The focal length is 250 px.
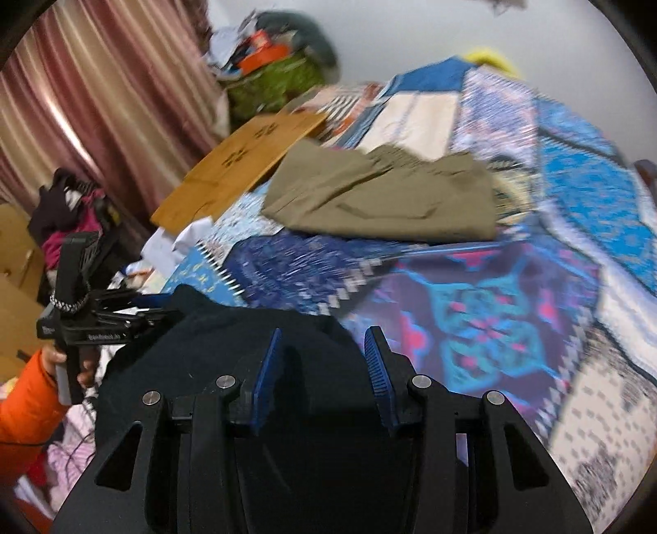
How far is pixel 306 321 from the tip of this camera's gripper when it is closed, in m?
0.039

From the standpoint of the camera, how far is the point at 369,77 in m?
1.150

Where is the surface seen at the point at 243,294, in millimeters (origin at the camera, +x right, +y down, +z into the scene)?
(-93, 25, 286)

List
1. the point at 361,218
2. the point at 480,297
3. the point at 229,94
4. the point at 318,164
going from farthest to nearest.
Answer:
the point at 229,94 > the point at 318,164 > the point at 361,218 > the point at 480,297

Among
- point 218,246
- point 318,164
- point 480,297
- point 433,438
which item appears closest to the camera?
point 433,438

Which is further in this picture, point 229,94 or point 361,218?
point 229,94

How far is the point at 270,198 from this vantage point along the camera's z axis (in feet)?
1.164

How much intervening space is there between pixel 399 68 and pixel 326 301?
1.468 m

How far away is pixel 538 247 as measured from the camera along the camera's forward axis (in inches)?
6.64

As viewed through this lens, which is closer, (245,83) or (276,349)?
(276,349)

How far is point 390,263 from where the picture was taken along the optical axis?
195mm

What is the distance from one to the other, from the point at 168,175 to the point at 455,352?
61.48 inches

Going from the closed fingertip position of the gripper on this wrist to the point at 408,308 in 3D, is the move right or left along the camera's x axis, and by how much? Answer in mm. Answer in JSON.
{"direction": "right", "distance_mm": 61}

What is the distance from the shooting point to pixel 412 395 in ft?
0.233

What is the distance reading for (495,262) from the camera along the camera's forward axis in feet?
0.576

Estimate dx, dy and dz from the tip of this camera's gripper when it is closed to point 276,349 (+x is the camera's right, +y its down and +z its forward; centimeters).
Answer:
(-2.0, -0.5, -3.0)

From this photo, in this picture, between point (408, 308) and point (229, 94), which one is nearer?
point (408, 308)

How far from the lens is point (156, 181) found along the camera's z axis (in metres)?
1.147

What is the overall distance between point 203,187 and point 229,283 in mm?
406

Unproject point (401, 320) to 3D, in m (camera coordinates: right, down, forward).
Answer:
(0.056, 0.034, 0.172)

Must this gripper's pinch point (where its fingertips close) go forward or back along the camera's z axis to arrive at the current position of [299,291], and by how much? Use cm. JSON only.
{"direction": "forward", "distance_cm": 8.2}

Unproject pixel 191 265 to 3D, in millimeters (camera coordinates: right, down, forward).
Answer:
(-187, -11, 326)

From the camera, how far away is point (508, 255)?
6.76 inches

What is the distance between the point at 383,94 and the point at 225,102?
4.055 ft

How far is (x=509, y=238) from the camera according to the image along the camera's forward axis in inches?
6.71

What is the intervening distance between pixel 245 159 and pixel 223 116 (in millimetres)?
1074

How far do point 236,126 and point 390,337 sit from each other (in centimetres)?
172.8
